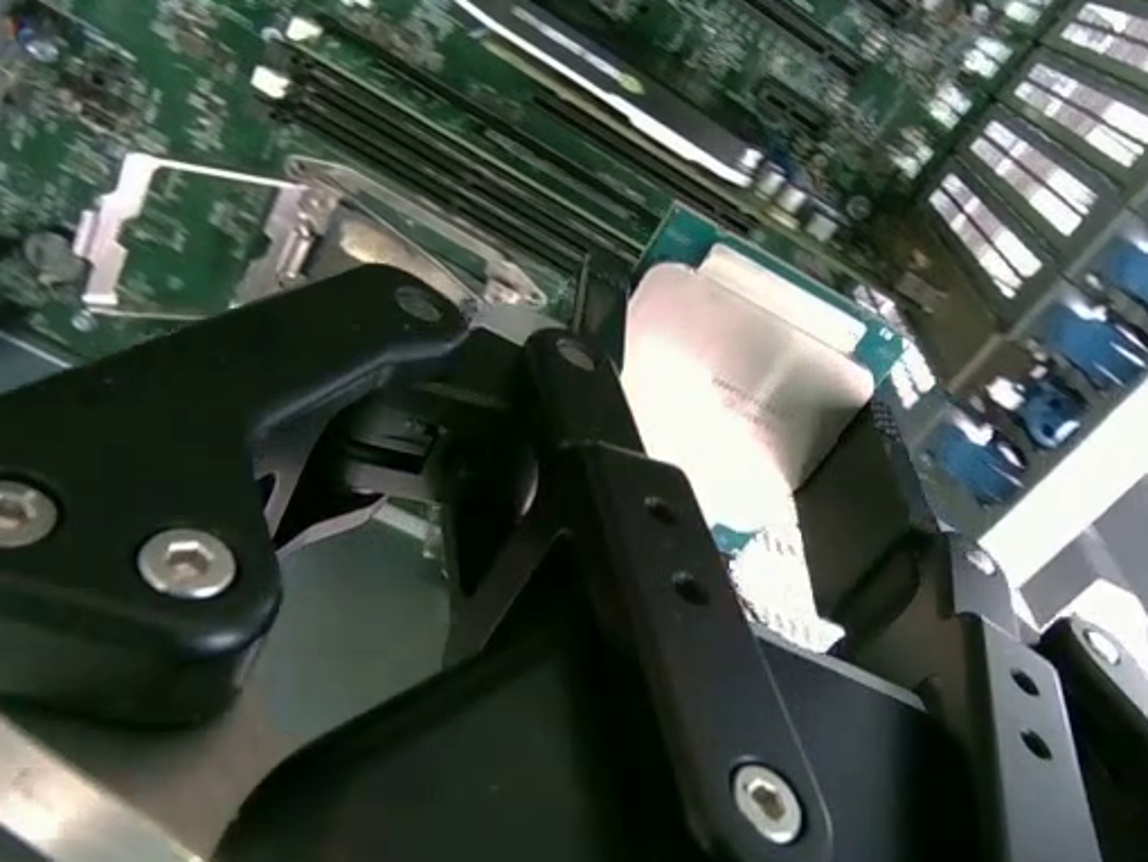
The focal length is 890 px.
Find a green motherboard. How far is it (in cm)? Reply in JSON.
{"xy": [557, 77], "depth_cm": 22.8}
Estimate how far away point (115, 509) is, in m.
0.067
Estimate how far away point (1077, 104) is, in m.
0.247
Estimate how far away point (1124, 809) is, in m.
0.097
